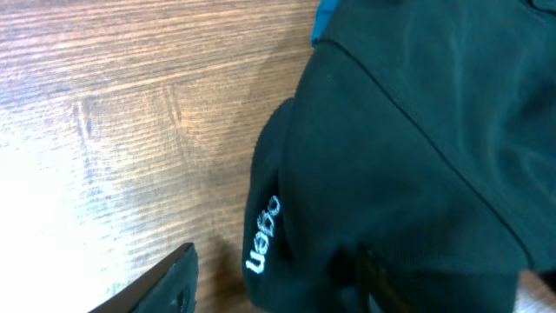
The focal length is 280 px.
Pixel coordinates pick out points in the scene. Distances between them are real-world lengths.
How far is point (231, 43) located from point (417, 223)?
12.0 centimetres

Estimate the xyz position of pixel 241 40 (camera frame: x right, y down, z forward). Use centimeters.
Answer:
(-1.9, -6.1, 14.7)

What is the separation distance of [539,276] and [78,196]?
0.744ft

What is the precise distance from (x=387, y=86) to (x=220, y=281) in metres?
0.107

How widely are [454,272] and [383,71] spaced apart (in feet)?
0.272

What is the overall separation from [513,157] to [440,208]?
6.2 centimetres

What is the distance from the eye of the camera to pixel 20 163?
0.107 meters

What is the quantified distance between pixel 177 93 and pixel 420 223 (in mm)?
117

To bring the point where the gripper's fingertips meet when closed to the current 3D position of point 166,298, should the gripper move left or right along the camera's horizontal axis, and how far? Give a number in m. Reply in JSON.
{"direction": "left", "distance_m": 0.027}

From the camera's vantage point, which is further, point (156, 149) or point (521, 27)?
point (521, 27)

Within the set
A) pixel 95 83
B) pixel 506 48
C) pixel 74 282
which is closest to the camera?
pixel 74 282

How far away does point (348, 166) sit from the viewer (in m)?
0.107

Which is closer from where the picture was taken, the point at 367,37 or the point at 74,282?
the point at 74,282

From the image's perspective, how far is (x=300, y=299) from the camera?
0.312 feet

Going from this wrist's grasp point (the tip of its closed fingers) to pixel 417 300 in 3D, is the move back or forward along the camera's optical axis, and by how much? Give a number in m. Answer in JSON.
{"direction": "back", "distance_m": 0.036}

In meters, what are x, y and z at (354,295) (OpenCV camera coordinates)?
(0.027, 0.048, 0.098)

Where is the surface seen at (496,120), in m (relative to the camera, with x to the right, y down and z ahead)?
(0.114, -0.019, 0.146)

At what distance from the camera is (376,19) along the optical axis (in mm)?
130

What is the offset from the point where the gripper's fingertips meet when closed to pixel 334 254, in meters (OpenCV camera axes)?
(0.020, 0.000, 0.001)

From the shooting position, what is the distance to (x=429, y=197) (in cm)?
11.0

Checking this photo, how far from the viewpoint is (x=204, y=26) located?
0.473ft

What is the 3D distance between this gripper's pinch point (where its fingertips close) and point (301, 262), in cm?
0.9

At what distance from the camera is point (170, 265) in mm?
75

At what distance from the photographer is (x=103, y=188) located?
11.2 centimetres

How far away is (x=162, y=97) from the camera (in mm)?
128

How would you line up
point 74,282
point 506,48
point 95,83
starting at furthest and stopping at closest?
1. point 506,48
2. point 95,83
3. point 74,282

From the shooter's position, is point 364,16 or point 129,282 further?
point 364,16
